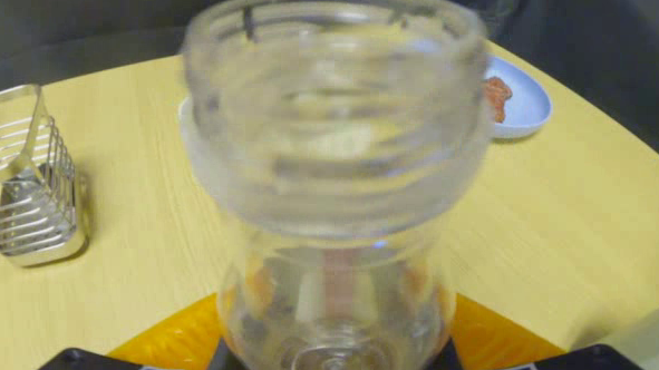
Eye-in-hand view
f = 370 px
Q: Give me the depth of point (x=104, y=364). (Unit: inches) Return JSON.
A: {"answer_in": 2.8}
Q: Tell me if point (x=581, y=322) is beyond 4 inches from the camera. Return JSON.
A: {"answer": true}
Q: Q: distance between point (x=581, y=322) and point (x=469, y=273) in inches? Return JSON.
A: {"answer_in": 3.9}
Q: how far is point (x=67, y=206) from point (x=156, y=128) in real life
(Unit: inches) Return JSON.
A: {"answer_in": 5.4}
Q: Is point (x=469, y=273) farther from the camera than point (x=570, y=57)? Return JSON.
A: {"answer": false}
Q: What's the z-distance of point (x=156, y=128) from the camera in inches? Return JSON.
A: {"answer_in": 12.1}
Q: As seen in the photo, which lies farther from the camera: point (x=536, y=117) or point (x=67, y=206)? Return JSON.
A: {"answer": "point (x=536, y=117)"}
